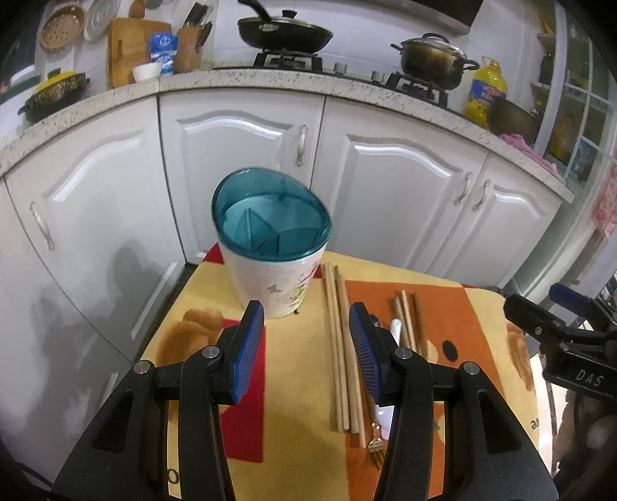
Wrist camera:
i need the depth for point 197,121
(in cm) Approximately 50.2 centimetres.
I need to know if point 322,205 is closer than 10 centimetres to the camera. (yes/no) No.
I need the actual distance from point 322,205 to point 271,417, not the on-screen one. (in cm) They're about 23.1 centimetres apart.
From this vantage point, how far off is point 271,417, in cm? 19.5 centimetres or so.
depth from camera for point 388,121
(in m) Depth: 0.455 metres.
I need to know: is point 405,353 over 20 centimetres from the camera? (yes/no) No.
